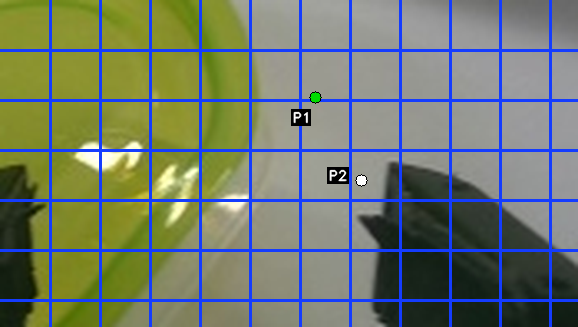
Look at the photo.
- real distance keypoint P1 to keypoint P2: 3 centimeters
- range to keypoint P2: 18 centimeters
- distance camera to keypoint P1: 19 centimeters
